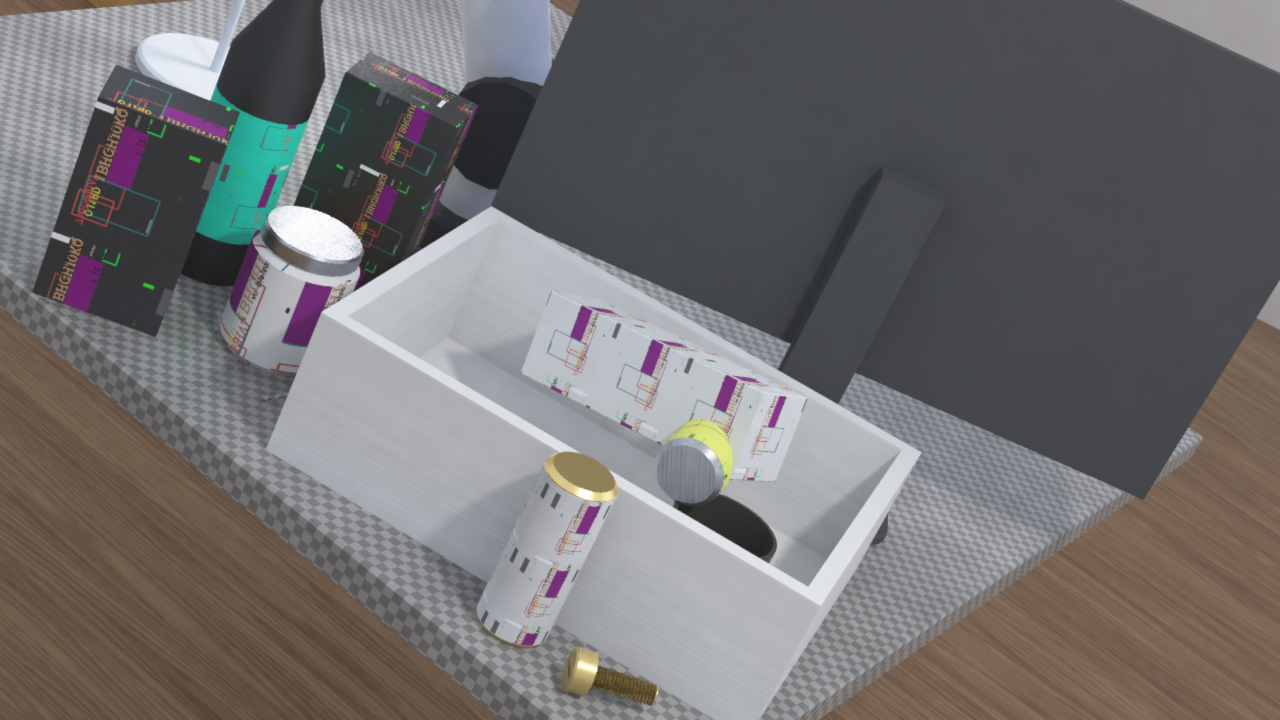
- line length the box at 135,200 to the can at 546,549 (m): 0.4
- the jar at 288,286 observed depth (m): 1.7
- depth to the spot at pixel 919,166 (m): 1.8
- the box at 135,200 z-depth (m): 1.6
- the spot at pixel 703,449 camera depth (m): 1.6
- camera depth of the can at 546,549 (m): 1.5
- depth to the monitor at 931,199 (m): 1.8
